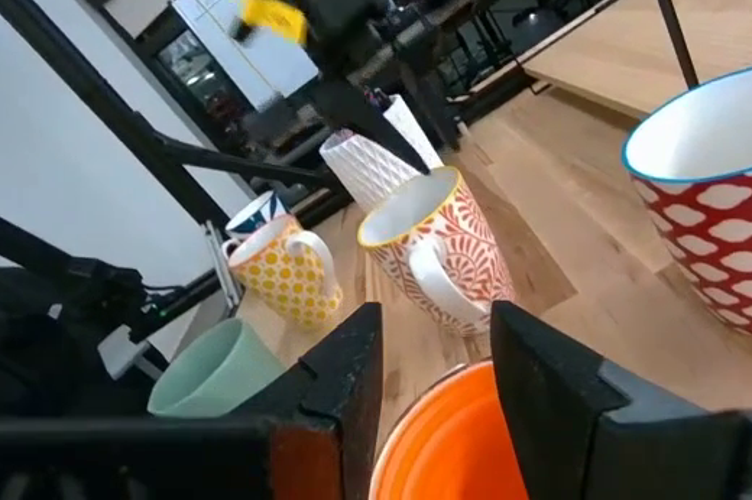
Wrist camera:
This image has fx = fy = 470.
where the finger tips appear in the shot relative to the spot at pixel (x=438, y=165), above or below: below
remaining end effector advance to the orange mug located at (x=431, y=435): 43 mm
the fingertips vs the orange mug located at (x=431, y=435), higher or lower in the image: higher
